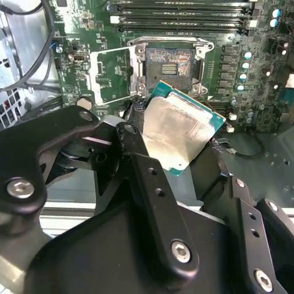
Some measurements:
1. Distance of the cpu cover near column 111, row 74 from camera < 13cm? True or false?
false
2. Distance of the spot at column 282, row 67 from camera < 17cm? True or false?
false
3. Distance of the spot at column 191, row 113 from camera < 7cm? True or false?
false
4. Distance of the spot at column 203, row 101 from camera < 18cm? True or false?
false
